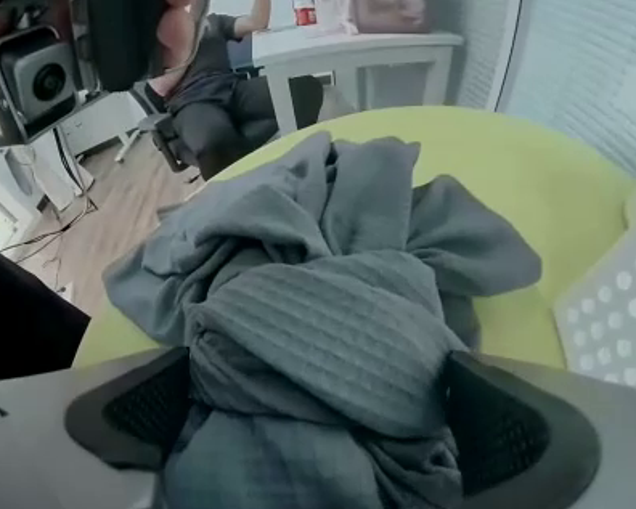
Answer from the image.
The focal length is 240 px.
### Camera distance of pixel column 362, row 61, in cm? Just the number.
52.0

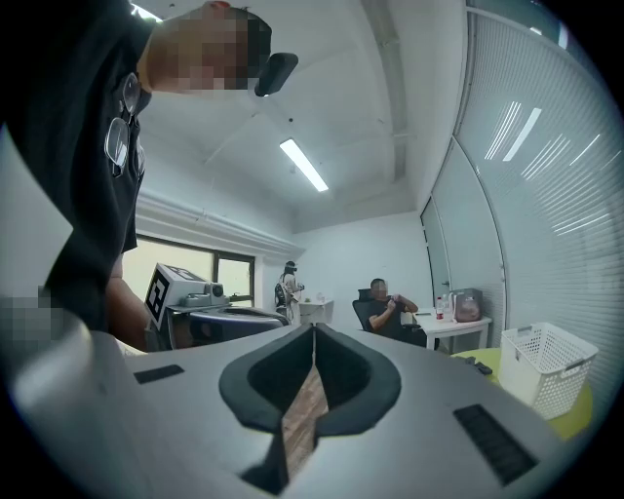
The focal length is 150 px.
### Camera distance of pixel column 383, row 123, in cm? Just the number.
164.2

